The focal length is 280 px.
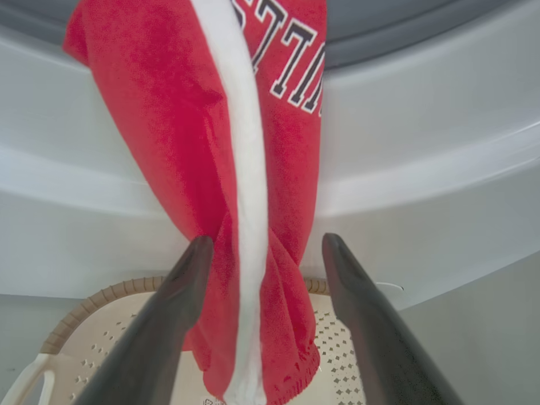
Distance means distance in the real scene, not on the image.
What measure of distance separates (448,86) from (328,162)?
7.0 centimetres

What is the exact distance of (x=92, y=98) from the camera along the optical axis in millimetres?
152

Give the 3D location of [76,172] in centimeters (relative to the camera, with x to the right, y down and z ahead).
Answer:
(-12.8, -2.0, 18.2)

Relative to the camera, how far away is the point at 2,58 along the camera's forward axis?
0.447ft

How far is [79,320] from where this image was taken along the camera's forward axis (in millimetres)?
210

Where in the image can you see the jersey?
(169, 112)

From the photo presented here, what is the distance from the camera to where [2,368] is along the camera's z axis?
0.267 metres

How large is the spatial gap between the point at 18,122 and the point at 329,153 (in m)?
0.184

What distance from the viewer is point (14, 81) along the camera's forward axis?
14.2 cm

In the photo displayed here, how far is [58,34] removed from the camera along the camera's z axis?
130mm

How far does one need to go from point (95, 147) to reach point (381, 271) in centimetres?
23.9

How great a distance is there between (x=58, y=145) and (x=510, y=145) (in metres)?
0.255

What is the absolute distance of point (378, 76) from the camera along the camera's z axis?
13.1 centimetres

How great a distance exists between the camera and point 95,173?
0.600 feet

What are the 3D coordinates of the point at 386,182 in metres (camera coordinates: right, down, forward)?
(0.072, -0.012, 0.173)
